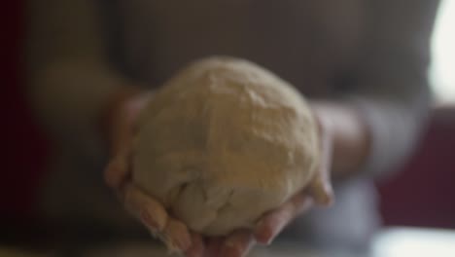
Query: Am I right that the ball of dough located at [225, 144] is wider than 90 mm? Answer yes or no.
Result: Yes.
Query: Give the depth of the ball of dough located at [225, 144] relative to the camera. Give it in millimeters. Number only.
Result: 714
